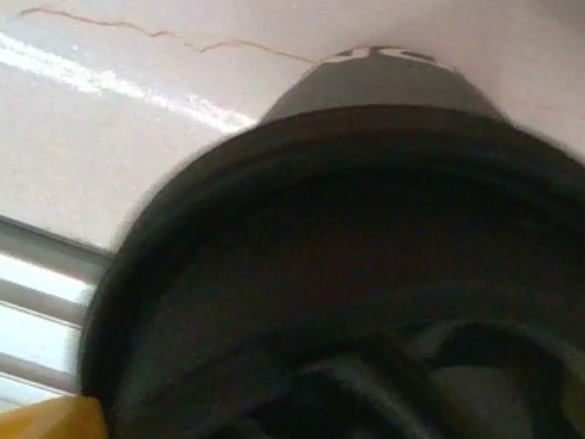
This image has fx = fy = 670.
Swinging the camera to the left, is the lidded black cup @ (391,296) lost from view later or earlier than the middle of the current shot? Answer in JSON.
=> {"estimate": "earlier"}
Would tapping the lidded black cup @ (391,296) from the right move it closer to the middle of the image? Answer in JSON.
=> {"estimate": "yes"}
